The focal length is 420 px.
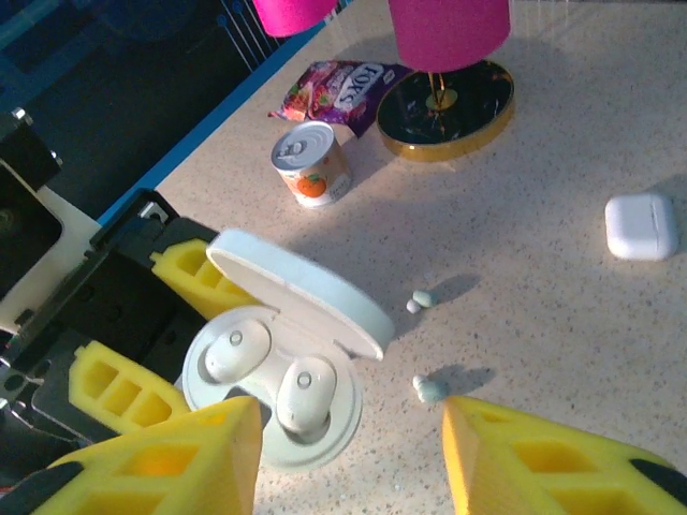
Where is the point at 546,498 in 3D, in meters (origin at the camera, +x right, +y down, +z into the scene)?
(0.026, 0.031, 0.054)

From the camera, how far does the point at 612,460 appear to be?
6.2cm

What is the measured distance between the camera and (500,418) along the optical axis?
0.077 meters

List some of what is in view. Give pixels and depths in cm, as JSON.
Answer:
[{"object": "closed white case", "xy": [640, 225], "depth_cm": 31.4}]

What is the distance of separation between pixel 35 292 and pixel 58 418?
5.4 centimetres

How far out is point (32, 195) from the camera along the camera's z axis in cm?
13.2

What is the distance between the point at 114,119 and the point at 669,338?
718 mm

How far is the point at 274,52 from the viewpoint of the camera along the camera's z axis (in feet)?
2.520

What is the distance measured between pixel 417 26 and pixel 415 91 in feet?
0.704

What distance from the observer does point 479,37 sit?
0.287 metres

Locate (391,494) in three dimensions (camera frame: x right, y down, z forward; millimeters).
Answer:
(32, 163, 293)

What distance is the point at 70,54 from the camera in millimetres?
560

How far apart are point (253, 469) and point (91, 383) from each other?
0.079 m

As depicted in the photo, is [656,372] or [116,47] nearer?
[656,372]

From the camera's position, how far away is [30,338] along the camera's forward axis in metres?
0.144

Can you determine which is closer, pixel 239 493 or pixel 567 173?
pixel 239 493

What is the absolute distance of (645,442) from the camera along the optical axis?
0.259 meters

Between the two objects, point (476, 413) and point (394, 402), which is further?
point (394, 402)
